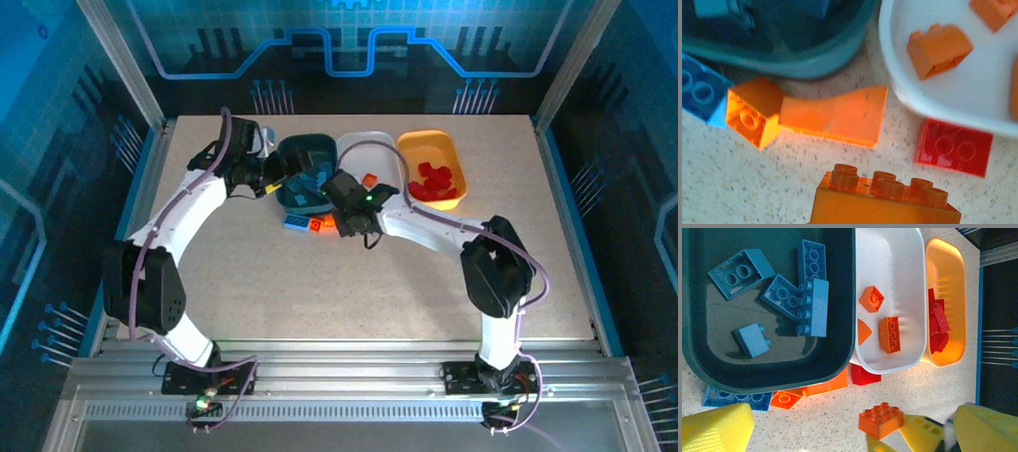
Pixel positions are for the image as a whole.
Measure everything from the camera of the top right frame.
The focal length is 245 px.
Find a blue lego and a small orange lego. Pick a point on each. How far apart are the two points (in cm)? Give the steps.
Blue lego: at (699, 91), depth ≈ 15.8 cm
Small orange lego: at (749, 112), depth ≈ 15.8 cm
Difference across the image ≈ 3.6 cm
Depth difference = 15.8 - 15.8 = 0.0 cm
Straight-line distance = √(difference across the image² + depth difference²) = √(3.6² + 0.0²) = 3.6 cm
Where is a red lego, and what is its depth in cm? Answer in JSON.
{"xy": [954, 147], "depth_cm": 16.7}
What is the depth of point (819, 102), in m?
0.153
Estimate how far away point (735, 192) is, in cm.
17.6
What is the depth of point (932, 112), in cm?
12.6
